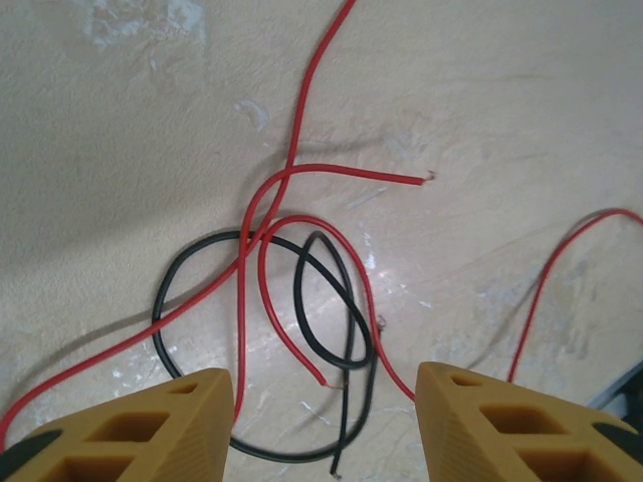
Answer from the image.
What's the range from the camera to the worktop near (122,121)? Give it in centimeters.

14.2 cm

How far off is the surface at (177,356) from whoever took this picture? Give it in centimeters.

16.3 cm

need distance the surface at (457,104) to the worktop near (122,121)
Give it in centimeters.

15.7 cm

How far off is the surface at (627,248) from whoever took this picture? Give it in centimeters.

27.9 cm

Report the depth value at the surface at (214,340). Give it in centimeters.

16.9 cm

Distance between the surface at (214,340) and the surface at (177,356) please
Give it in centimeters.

1.6 cm

